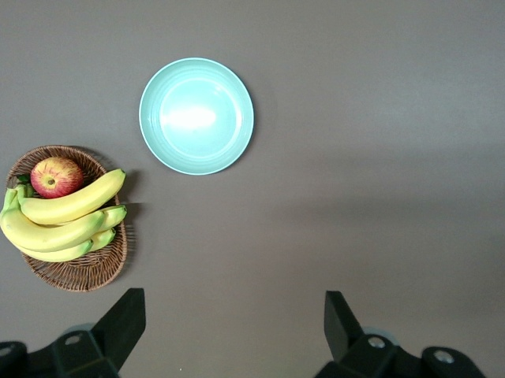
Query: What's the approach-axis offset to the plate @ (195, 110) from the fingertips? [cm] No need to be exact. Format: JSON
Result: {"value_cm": 39}
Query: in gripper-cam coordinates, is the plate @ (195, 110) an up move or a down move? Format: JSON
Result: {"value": "up"}
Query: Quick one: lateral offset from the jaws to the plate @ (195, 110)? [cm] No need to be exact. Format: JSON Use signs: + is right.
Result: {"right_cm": -10}
